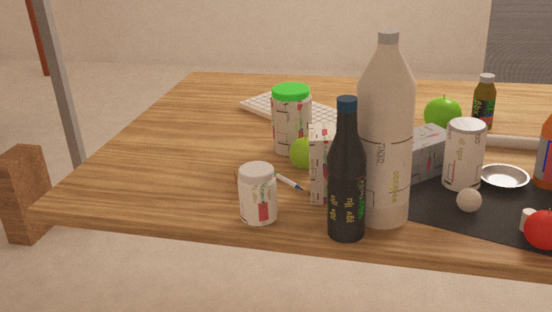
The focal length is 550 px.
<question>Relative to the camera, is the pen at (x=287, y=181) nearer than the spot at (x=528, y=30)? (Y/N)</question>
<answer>Y</answer>
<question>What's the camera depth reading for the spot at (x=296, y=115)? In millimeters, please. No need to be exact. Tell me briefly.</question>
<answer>Approximately 1080 mm.</answer>
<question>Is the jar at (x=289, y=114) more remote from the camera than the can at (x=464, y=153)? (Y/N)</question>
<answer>Y</answer>
